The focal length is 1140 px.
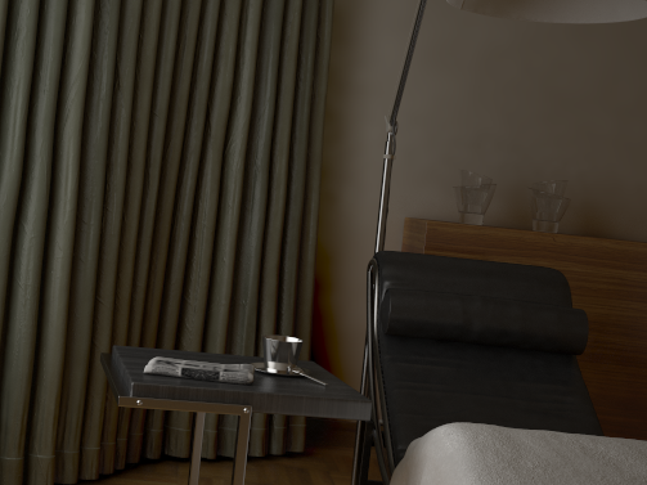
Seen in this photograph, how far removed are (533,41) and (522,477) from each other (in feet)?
8.57

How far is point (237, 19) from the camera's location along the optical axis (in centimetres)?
376

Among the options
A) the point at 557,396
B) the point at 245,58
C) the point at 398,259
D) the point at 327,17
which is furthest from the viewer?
the point at 327,17

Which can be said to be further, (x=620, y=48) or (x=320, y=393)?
(x=620, y=48)

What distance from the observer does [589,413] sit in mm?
3142

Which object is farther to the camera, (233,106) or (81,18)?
(233,106)

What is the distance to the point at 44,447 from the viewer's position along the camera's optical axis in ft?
10.6

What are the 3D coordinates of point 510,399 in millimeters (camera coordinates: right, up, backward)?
(493, -417, -3139)

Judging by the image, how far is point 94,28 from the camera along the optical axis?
3.29m

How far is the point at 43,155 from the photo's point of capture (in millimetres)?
3145

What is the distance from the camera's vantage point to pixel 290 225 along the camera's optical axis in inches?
159

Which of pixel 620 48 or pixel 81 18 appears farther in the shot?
pixel 620 48

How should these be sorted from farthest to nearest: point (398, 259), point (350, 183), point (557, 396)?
point (350, 183)
point (398, 259)
point (557, 396)

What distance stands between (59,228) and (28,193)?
141mm

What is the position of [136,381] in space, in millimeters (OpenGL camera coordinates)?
(-386, -287, -2342)

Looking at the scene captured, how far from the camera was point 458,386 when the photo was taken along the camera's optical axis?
10.3 ft

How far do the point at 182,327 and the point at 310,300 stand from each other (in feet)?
1.77

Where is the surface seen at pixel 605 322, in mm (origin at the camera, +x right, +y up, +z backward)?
(960, -270, -4059)

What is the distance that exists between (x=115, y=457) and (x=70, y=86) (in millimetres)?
1187

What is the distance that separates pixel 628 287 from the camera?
4.06 m

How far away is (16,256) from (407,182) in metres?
1.74

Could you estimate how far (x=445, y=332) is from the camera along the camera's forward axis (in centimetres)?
323

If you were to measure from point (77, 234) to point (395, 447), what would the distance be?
111 cm
